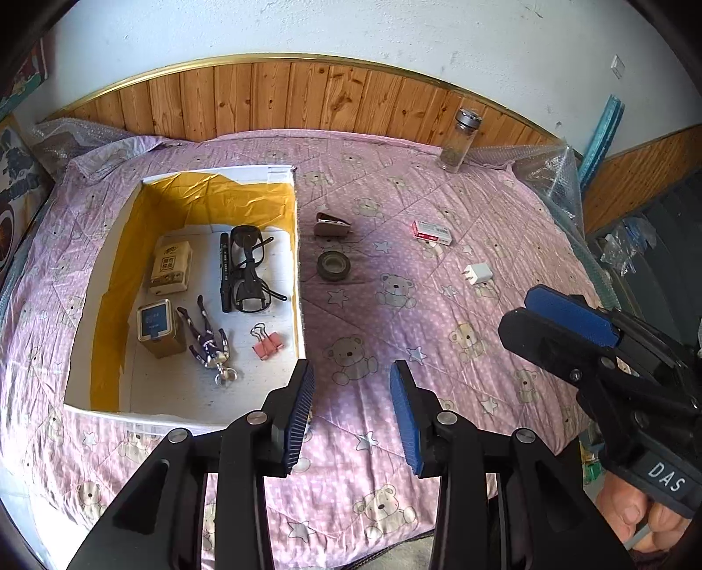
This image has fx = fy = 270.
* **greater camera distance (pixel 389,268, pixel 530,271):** pixel 530,271
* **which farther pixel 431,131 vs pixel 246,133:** pixel 431,131
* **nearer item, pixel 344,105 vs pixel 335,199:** pixel 335,199
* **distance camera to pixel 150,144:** 46.3cm
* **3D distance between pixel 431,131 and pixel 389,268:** 52.7cm
